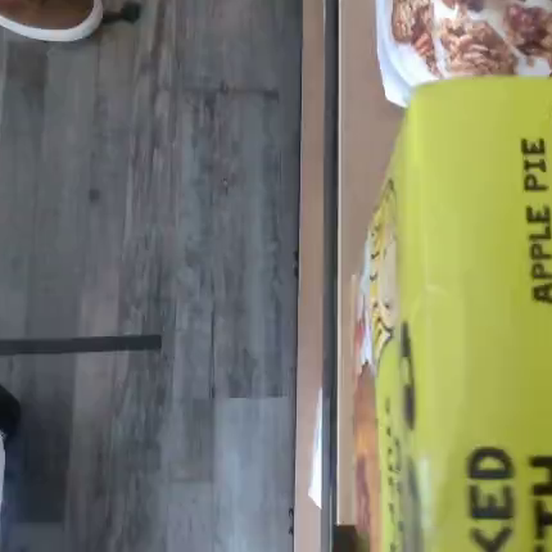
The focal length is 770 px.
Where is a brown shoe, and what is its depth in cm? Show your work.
Location: (64, 13)
Opposite edges: (4, 27), (102, 4)
Size in the image = sqrt((102 - 4)**2 + (27 - 4)**2) = 101 px
True size ~ 13.7 cm
Depth = focal length * true size / size in the image = 770 * 13.7 / 101 = 104.4 cm
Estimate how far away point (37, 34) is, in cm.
107.2
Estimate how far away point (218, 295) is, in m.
1.015
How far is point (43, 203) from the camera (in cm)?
102.8
